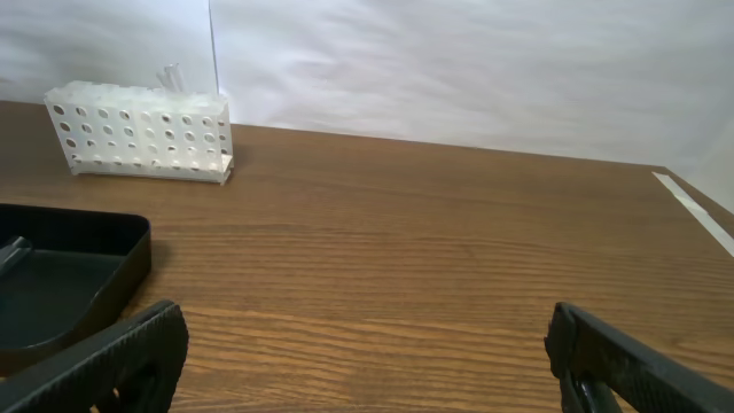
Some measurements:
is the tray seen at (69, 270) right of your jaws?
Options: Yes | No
No
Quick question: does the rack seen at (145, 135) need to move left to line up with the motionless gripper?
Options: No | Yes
No
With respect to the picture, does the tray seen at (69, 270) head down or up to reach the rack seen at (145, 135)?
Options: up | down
up
